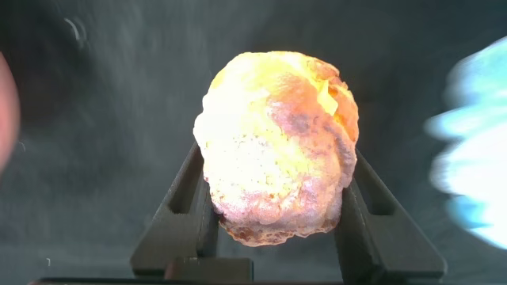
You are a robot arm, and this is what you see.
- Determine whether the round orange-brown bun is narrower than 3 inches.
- Yes.
